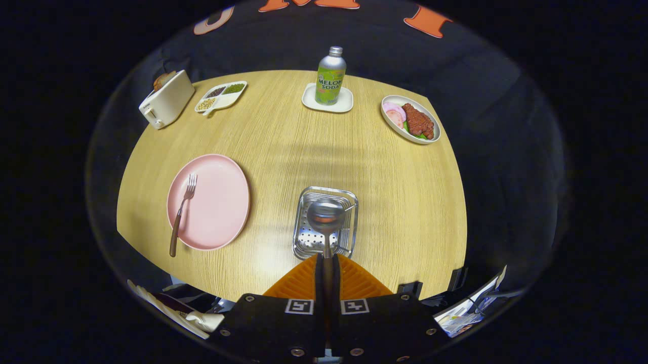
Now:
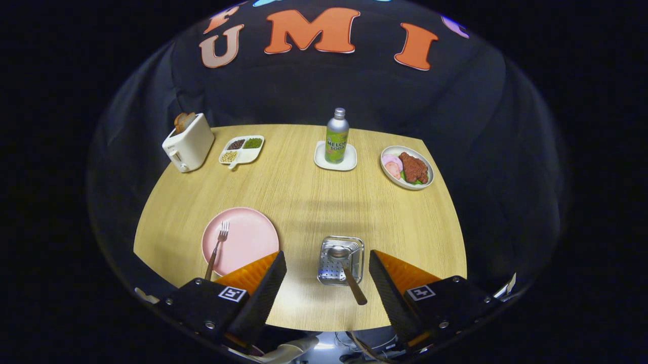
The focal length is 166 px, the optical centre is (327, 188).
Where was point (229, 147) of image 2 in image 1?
[207, 96]
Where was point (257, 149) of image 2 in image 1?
[237, 93]
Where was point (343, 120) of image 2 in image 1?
[340, 58]
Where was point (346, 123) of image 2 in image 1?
[342, 61]
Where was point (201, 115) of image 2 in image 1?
[182, 72]
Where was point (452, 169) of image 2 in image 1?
[454, 135]
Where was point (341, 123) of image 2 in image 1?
[337, 61]
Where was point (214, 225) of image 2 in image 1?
[181, 179]
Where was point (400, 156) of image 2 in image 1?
[403, 107]
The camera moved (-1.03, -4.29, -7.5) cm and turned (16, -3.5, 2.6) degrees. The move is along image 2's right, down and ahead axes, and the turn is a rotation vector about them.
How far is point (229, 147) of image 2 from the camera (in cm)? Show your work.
Match in image 1: (207, 96)
Lens distortion: too large to triangulate
Depth by eye ≈ 52.3 cm
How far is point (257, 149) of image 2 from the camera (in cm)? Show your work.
Match in image 1: (237, 93)
Lens distortion: too large to triangulate
Depth by eye ≈ 51.1 cm
